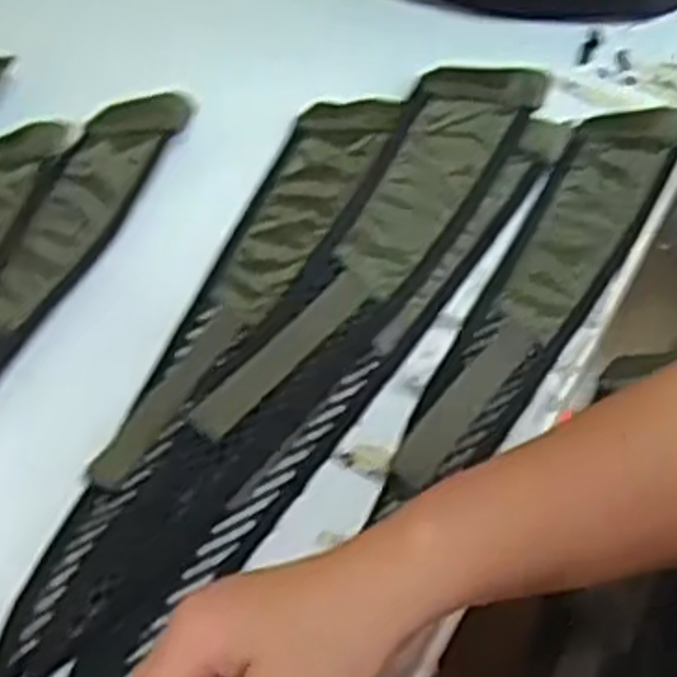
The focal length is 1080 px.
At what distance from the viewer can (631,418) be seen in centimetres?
41.6

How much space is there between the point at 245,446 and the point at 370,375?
75mm

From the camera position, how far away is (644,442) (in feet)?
1.323

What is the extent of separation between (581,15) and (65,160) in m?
0.351

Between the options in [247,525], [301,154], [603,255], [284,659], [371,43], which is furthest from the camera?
[371,43]

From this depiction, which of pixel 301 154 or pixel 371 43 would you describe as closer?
pixel 301 154

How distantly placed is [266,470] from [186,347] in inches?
3.63

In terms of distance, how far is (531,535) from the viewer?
0.401 m

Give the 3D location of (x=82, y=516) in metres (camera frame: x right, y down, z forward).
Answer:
(-0.125, 0.087, 0.547)

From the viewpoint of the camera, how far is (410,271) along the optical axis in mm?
611

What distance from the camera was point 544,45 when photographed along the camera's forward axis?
0.759 metres

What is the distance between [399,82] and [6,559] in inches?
18.71

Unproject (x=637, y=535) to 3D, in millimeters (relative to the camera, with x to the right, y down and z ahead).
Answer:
(114, 75, 408)

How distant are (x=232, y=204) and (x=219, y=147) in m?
0.041

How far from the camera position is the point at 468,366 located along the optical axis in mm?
580

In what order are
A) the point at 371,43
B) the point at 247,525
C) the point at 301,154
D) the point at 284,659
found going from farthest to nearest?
1. the point at 371,43
2. the point at 301,154
3. the point at 247,525
4. the point at 284,659

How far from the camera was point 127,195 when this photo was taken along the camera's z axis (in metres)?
0.675

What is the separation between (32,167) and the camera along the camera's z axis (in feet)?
2.204

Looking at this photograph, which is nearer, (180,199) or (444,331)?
(444,331)

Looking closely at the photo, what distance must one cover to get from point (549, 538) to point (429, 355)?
201 millimetres

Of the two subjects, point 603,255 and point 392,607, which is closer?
point 392,607

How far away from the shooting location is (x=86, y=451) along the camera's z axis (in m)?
0.602

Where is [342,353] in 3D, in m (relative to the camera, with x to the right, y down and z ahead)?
(0.002, 0.008, 0.588)
